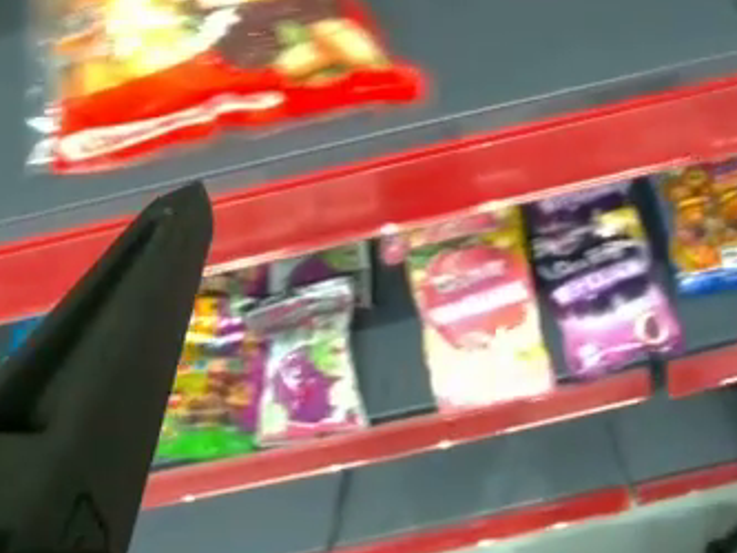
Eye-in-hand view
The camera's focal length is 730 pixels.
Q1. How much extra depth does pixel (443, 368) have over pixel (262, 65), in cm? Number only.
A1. 37.0

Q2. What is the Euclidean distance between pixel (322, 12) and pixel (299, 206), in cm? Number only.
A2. 8.5

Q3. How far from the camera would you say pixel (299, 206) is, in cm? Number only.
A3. 33.4

